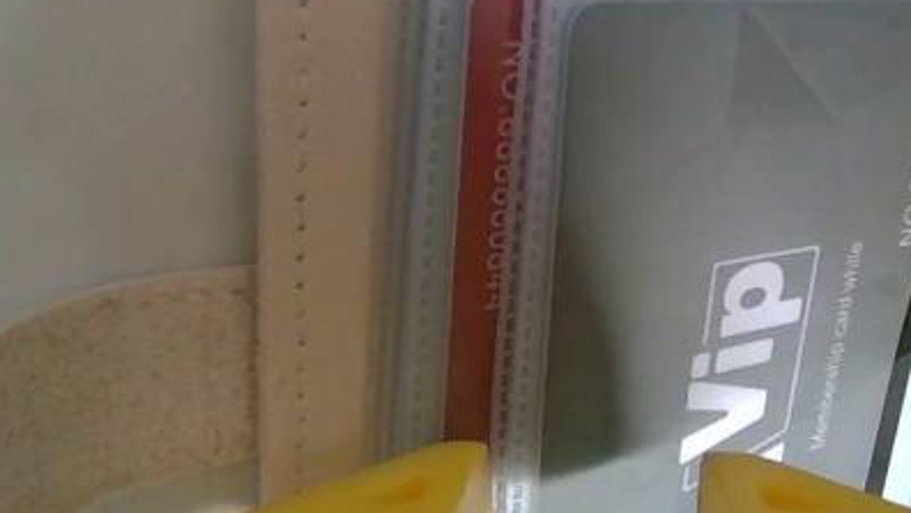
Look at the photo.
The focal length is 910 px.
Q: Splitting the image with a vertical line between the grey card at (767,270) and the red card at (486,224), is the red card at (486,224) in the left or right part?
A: left
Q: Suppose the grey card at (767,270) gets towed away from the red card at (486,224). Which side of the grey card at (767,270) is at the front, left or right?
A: right
